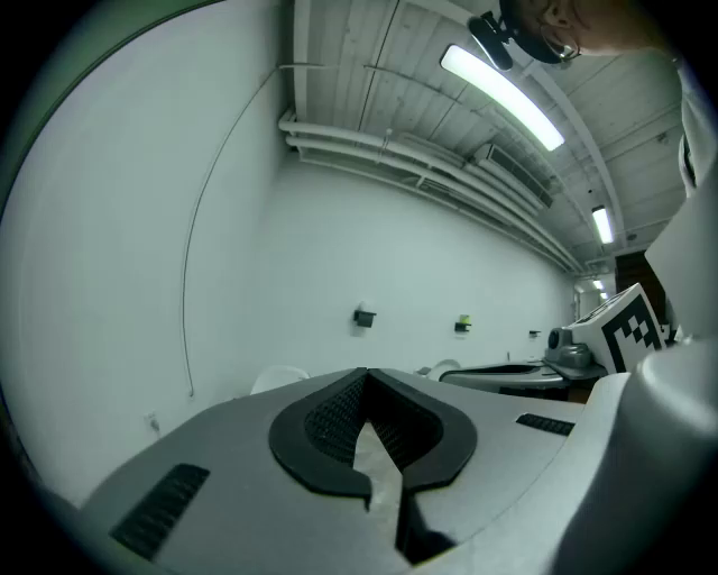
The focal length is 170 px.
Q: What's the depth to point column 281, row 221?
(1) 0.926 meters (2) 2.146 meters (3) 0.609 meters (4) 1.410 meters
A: (4) 1.410 meters
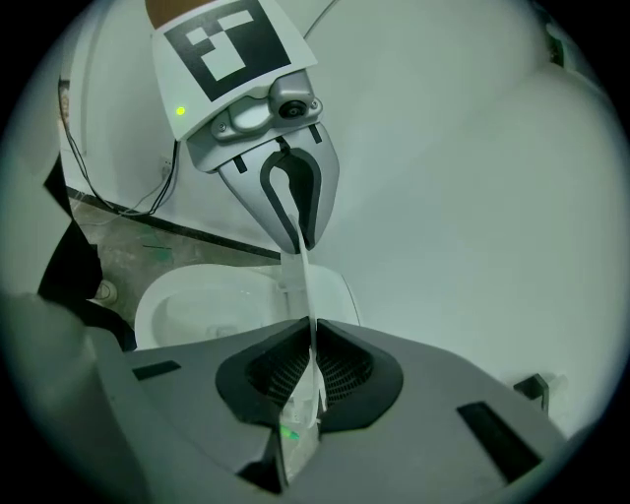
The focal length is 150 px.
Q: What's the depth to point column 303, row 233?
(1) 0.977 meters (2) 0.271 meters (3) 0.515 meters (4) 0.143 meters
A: (4) 0.143 meters
